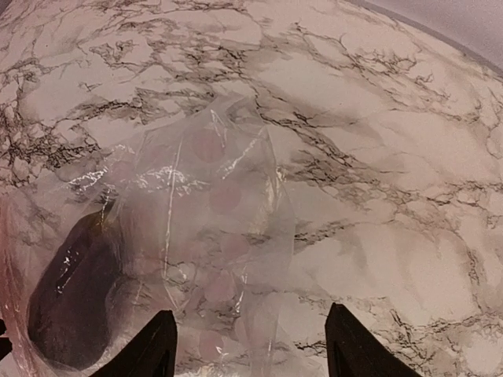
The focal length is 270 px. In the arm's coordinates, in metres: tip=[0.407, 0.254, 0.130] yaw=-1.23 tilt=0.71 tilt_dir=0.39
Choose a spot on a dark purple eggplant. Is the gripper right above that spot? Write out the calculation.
Dark purple eggplant: at (68, 331)
Going straight down, the gripper lands at: (254, 286)
Offset right in the image ~ -0.135 m
Offset up in the image ~ -0.039 m
Image right, in the arm's axes = (cos(yaw), sin(yaw)) = (cos(-1.23), sin(-1.23)) = (0.334, -0.942)
Image up, in the arm's axes = (-sin(yaw), cos(yaw)) = (0.942, 0.334)
Move = offset right * image right + offset up * image up = -0.135 * (0.334, -0.942) + (-0.039) * (0.942, 0.334) = (-0.082, 0.114) m
Target = tip + move = (0.407, 0.254) + (-0.082, 0.114) = (0.325, 0.368) m
Length of the move = sqrt((-0.082)**2 + 0.114**2) = 0.140 m
Lined up (within 0.02 m)? 0.140 >= 0.02, so no
